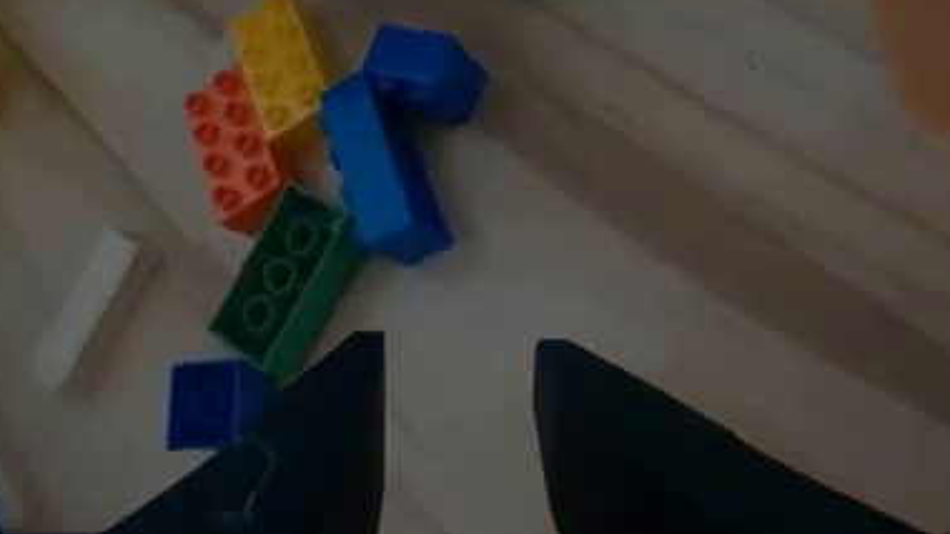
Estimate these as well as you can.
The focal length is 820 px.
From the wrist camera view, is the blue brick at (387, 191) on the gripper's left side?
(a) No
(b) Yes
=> (b) Yes
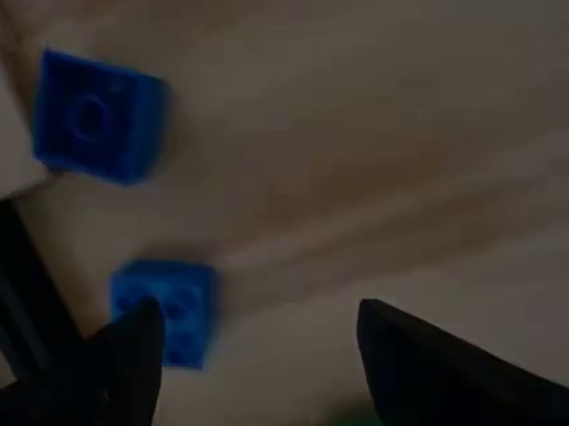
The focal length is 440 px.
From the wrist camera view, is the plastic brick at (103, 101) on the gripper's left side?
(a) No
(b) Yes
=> (b) Yes
